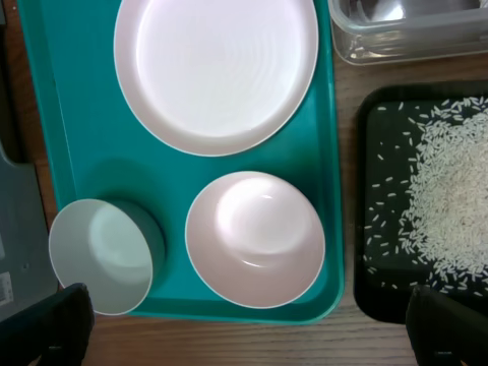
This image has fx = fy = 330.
Q: Is the plate at (216, 56) positioned to the left or right of the gripper in this frame?
Options: right | left
A: left
Q: Compute the up-down displacement of the plate at (216, 56) from the gripper's pointing axis in the tool frame.
Options: 51 mm up | 51 mm down
A: 51 mm up
Q: Along the gripper's axis, how far is the bowl at (254, 229) ahead of the jaws?
Options: 46 mm | 94 mm | 191 mm
A: 191 mm
Q: Is the gripper pointing at the bowl at (254, 229) tightly enough, meaning within 50 mm?
Options: No | Yes
A: No
Q: How far forward until the jaws are level with the plate at (216, 56)?
Options: 152 mm | 247 mm | 93 mm
A: 247 mm
